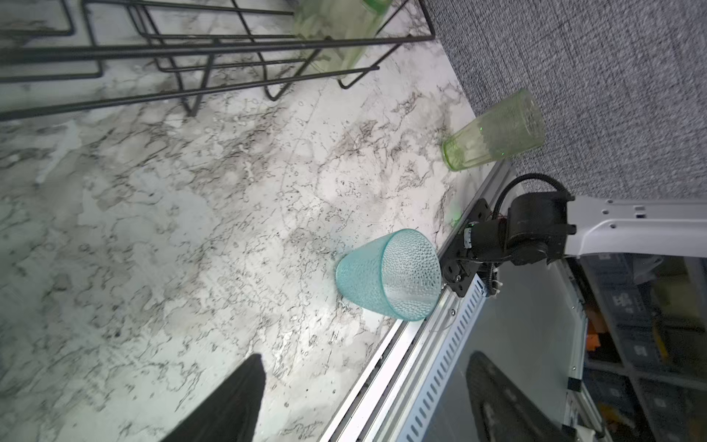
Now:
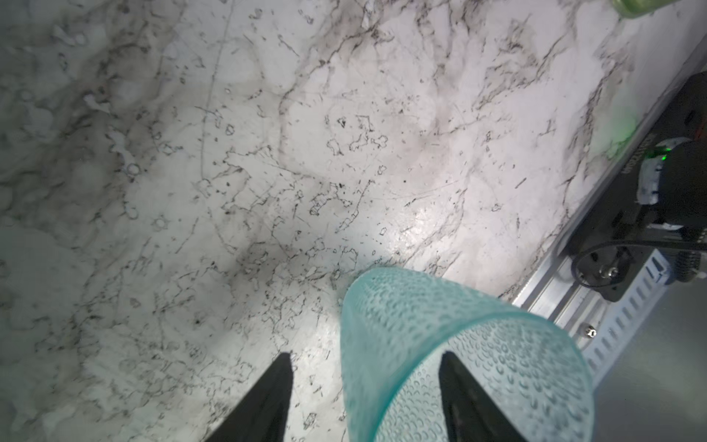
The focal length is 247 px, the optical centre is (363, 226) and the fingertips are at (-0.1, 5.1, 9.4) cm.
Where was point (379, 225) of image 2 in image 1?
[355, 233]
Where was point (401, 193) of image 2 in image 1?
[365, 220]
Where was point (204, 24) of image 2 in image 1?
[293, 131]
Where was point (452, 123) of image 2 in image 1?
[387, 194]
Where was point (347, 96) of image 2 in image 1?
[345, 173]
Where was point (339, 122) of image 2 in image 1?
[341, 182]
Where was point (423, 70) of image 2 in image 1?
[376, 170]
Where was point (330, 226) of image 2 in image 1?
[334, 228]
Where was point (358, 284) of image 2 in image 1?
[345, 259]
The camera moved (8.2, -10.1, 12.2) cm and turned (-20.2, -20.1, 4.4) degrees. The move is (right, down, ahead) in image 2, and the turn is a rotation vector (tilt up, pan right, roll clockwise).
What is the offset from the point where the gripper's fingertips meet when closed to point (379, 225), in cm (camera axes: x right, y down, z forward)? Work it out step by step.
Same point in image 1: (355, 233)
Lens distortion: small
Corrected for the turn = (355, 233) rotated by (20.2, 20.1, -4.4) degrees = (444, 137)
Shift in y = 137 - 225 = -88 px
Pixels from centre = 137 - 226 = -89 px
Depth = (focal length * move down - pixels from centre * move ahead) / shift = (247 * (-10.1) - (-89) * 12.2) / (-88) = (-2494.7 - (-1085.8)) / (-88) = -1408.9 / (-88) = 16.0 cm
Right of the camera = (x - centre x) * depth / focal length = (379 - 363) * 16.0 / 247 = 1.0 cm
Down from the camera = (y - centre y) * depth / focal length = (225 - 226) * 16.0 / 247 = -0.1 cm
From the fingertips = (right, down, depth) - fingertips = (1.0, -0.1, 16.0) - (-0.1, 5.1, 9.4) = (1.1, -5.2, 6.6) cm
Is that point where the fingertips would close? no
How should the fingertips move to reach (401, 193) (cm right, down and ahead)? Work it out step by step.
Same point in image 1: (365, 220)
Lens distortion: small
Corrected for the turn = (365, 220) rotated by (20.2, 20.1, -4.4) degrees = (456, 120)
Shift in y = 120 - 193 = -73 px
Pixels from centre = 120 - 226 = -106 px
Depth = (focal length * move down - pixels from centre * move ahead) / shift = (247 * (-10.1) - (-106) * 12.2) / (-73) = (-2494.7 - (-1293.2)) / (-73) = -1201.5 / (-73) = 16.5 cm
Right of the camera = (x - centre x) * depth / focal length = (401 - 363) * 16.5 / 247 = 2.5 cm
Down from the camera = (y - centre y) * depth / focal length = (193 - 226) * 16.5 / 247 = -2.2 cm
From the fingertips = (right, down, depth) - fingertips = (2.5, -2.2, 16.5) - (-0.1, 5.1, 9.4) = (2.6, -7.3, 7.1) cm
Is that point where the fingertips would close? no
